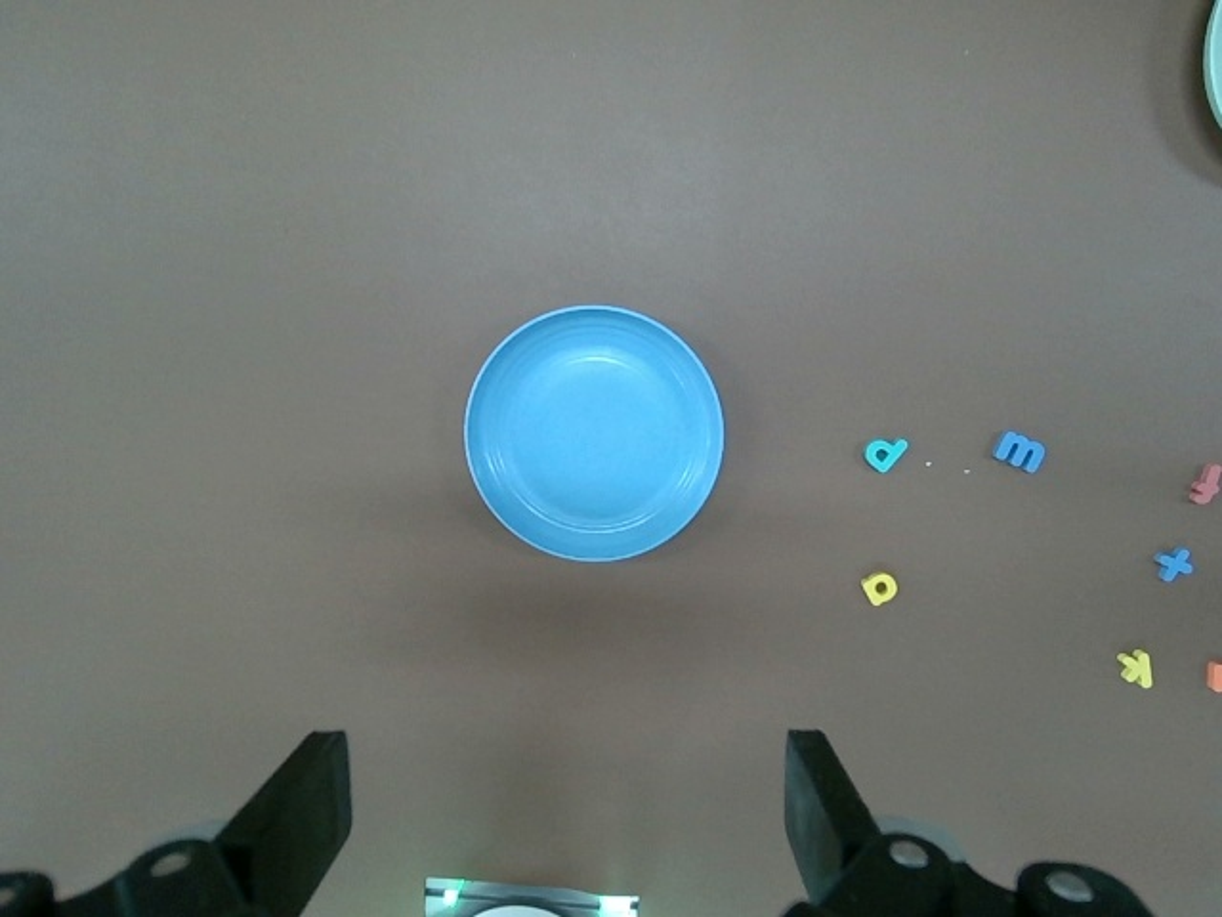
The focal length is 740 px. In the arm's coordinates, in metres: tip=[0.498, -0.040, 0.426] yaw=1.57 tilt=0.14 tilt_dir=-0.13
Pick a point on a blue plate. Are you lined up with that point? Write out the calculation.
Blue plate: pixel (596, 430)
Going straight down, the gripper lands at: (613, 424)
Error right in the image ≈ -0.013 m
Error up in the image ≈ -0.005 m
Image right, in the arm's axes = (cos(yaw), sin(yaw)) = (cos(1.57), sin(1.57)) = (0.001, 1.000)
Image up, in the arm's axes = (-sin(yaw), cos(yaw)) = (-1.000, 0.001)
Move = error right × image right + error up × image up = -0.013 × (0.001, 1.000) + (-0.005) × (-1.000, 0.001) = (0.005, -0.013) m
New position = tip + move = (0.498, -0.040) + (0.005, -0.013) = (0.503, -0.053) m
Distance to move = √(0.005² + (-0.013)²) = 0.014 m
Lined up (within 0.02 m)? 0.014 < 0.02, so yes
